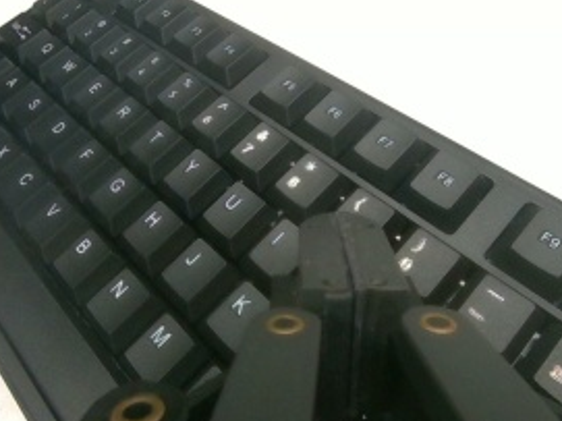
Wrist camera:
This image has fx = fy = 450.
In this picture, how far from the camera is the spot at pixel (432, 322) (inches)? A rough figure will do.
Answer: 3
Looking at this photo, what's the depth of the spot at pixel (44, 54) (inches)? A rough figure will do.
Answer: 7
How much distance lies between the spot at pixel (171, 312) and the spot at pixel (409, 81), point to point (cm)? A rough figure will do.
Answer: 11
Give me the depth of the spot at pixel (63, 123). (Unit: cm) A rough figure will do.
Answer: 16
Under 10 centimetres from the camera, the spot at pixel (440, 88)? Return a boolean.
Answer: False
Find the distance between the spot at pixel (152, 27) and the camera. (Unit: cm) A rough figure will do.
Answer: 17
